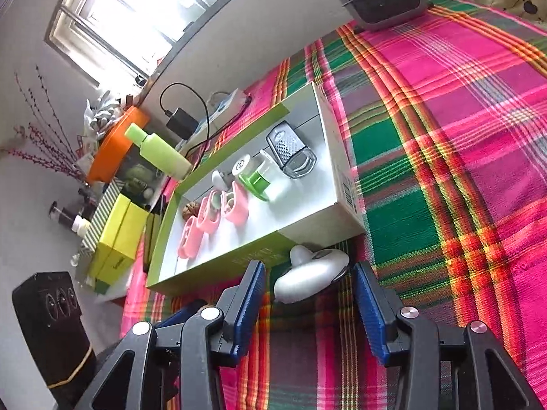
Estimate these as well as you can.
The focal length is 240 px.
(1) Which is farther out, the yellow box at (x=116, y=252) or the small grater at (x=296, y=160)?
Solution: Looks like the yellow box.
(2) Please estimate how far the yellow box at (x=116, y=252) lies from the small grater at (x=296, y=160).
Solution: Around 19 inches.
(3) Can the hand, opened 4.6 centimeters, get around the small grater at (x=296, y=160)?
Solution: Yes
